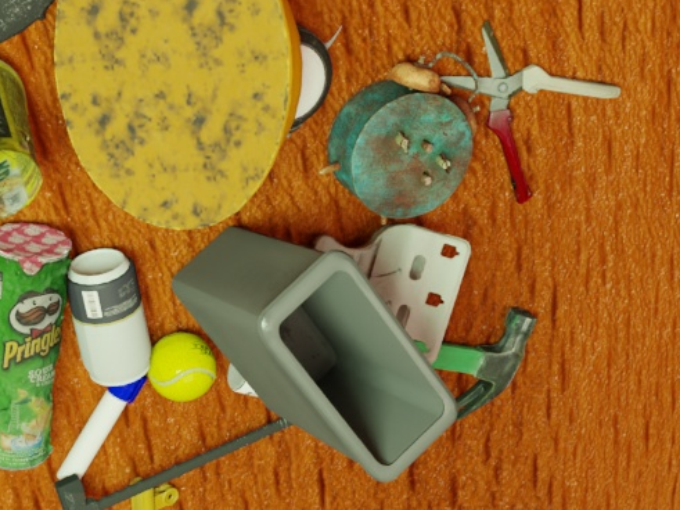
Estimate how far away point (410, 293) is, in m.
1.168
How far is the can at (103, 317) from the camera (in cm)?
115.3
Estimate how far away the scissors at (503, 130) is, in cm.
121.3
